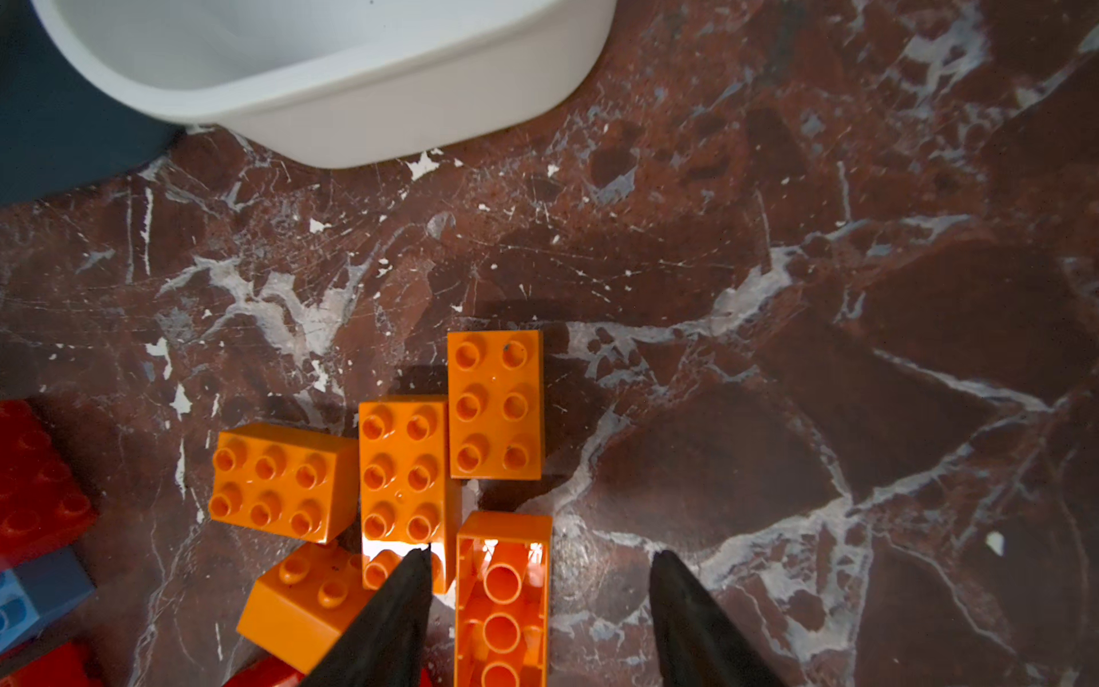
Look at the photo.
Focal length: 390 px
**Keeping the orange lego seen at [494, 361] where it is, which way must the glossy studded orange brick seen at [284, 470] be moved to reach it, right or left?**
right

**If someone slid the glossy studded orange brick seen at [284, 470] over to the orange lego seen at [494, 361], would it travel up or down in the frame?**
up

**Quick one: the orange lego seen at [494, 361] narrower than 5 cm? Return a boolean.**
true

